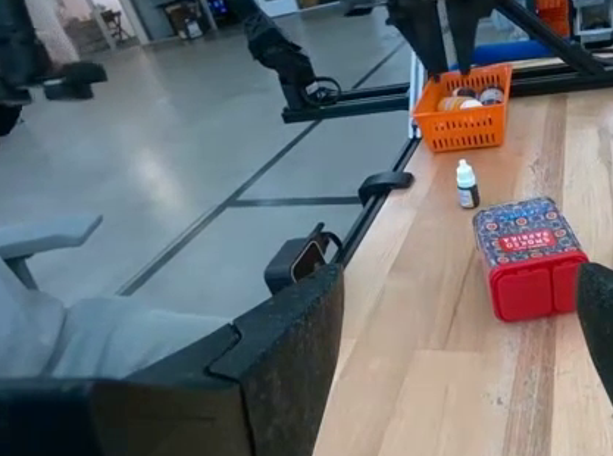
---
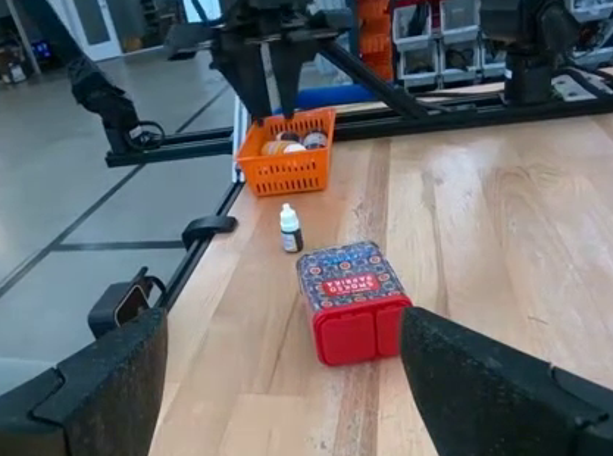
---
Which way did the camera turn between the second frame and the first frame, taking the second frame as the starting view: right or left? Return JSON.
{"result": "left"}

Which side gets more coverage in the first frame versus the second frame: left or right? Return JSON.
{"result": "left"}

